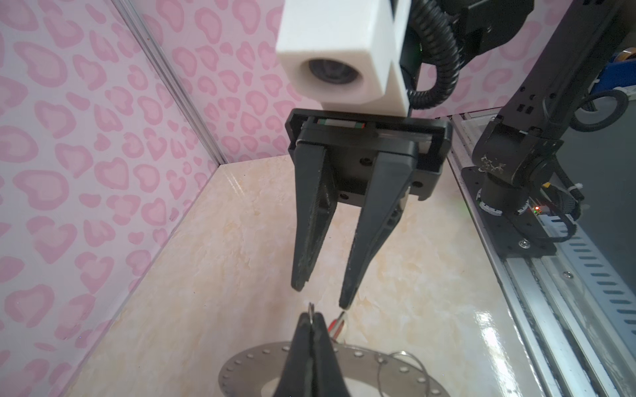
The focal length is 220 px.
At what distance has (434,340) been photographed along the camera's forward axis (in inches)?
11.69

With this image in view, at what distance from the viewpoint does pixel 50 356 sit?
40.0 centimetres

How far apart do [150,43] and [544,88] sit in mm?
832

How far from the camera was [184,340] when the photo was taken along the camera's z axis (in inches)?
15.52

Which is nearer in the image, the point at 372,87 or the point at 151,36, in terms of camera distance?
the point at 372,87

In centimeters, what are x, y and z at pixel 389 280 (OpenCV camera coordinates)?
(13.2, 12.7, 36.6)

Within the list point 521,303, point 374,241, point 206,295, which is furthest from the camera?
point 206,295

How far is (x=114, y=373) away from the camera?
38.8 cm

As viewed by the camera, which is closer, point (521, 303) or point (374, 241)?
point (374, 241)

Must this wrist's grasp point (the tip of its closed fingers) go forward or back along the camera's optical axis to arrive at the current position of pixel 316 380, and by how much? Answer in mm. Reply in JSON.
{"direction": "back", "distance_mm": 33}

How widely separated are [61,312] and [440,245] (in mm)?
707

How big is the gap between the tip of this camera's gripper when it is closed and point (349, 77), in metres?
0.093

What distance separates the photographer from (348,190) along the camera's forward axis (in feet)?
0.537

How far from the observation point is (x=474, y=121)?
1.903 feet

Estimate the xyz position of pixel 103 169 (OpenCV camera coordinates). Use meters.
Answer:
(-0.465, -0.060, 0.504)

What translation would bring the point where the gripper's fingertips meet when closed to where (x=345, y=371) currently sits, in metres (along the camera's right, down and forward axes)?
(0.048, 0.158, 0.192)

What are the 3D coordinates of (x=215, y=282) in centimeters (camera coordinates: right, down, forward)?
(-19.3, 16.3, 46.1)

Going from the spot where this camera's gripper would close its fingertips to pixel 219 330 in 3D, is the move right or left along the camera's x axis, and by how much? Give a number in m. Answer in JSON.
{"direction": "left", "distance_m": 0.156}

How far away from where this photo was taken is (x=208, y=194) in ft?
2.303

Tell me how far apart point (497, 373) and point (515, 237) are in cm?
18.8

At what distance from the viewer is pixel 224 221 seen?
0.590 metres

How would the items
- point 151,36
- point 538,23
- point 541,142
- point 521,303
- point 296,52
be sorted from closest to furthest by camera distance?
point 296,52 < point 541,142 < point 521,303 < point 538,23 < point 151,36

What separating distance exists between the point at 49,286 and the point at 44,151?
0.776 ft

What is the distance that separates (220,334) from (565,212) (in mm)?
596

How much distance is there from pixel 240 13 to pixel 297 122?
573 millimetres

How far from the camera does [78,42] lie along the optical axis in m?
0.476

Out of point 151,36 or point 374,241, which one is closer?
point 374,241
